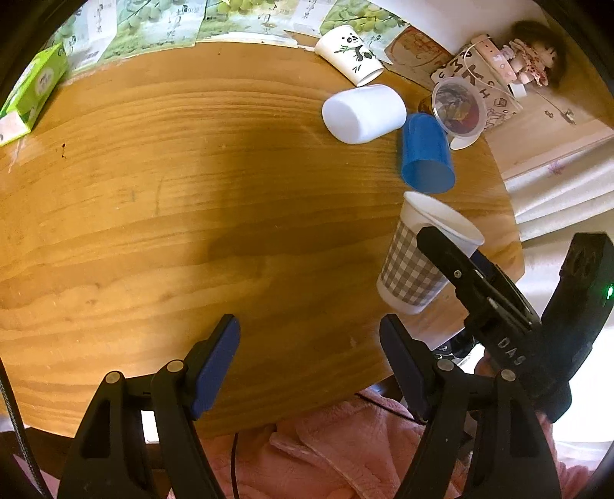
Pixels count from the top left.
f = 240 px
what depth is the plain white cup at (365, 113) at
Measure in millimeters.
195 millimeters
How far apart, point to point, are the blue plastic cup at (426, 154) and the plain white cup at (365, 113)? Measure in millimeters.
83 millimeters
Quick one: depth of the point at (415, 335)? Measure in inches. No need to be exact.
9 inches
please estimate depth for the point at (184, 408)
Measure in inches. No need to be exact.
2 inches
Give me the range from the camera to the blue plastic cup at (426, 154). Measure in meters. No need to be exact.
0.22 meters
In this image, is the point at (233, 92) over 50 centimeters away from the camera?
No
